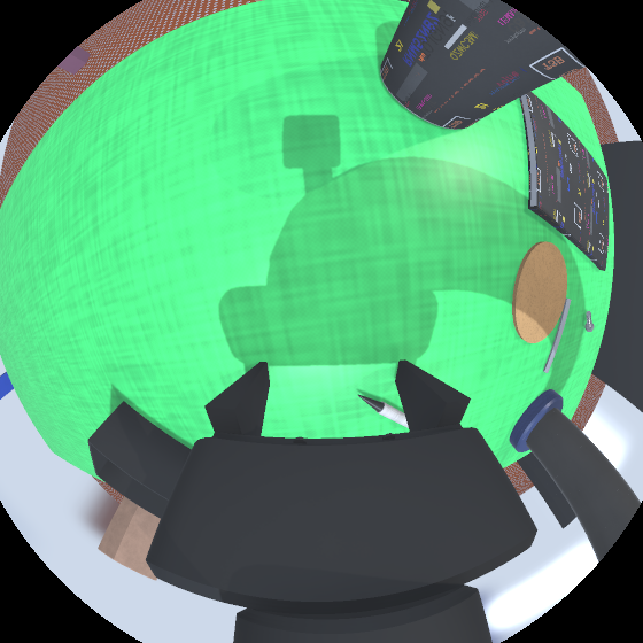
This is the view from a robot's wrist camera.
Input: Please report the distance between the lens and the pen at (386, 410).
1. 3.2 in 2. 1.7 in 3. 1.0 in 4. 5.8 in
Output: 4
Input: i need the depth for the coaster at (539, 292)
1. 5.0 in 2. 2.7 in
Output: 1
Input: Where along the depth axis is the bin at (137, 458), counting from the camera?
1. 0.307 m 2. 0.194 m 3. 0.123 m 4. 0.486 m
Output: 3
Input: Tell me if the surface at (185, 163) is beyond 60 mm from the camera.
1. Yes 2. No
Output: 1
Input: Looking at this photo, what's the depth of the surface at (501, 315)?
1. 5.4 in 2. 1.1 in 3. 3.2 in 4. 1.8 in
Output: 1
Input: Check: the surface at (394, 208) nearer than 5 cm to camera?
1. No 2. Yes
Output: 1
